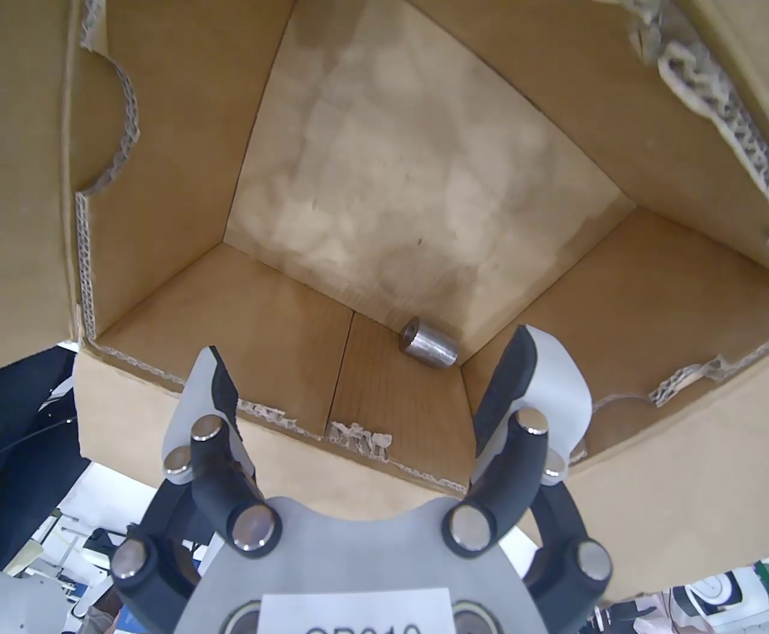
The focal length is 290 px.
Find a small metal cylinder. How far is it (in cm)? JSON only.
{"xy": [428, 350], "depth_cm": 28.4}
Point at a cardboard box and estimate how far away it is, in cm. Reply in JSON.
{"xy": [169, 149], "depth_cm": 14.2}
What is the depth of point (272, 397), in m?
0.188
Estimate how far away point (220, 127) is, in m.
0.175
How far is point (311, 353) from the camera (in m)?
0.233
